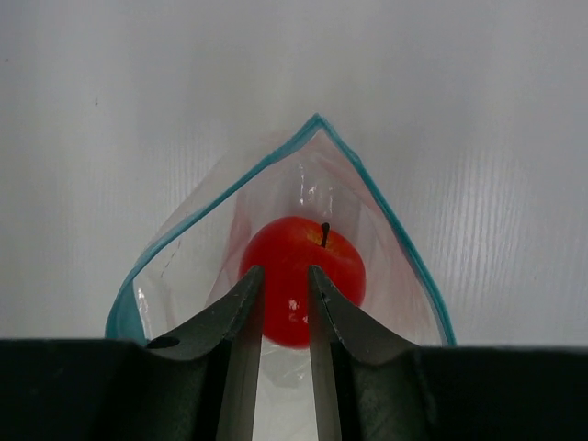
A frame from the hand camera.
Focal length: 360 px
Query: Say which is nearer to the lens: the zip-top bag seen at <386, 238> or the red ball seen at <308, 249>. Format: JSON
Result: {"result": "red ball"}
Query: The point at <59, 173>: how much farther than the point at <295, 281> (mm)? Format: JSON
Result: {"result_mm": 99}
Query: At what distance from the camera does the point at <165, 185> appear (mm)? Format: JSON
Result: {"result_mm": 277}
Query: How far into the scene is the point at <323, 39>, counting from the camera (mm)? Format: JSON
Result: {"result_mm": 240}
